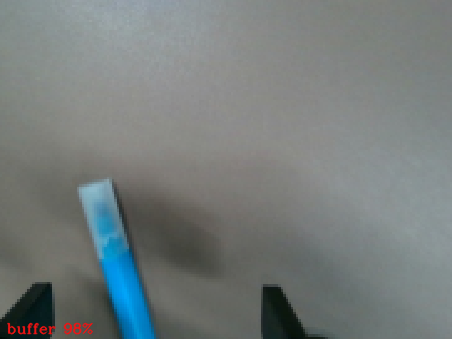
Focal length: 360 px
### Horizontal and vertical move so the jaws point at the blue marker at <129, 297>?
Left by 1.6 cm / down by 0.5 cm

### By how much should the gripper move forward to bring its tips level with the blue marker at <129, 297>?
0.7 cm

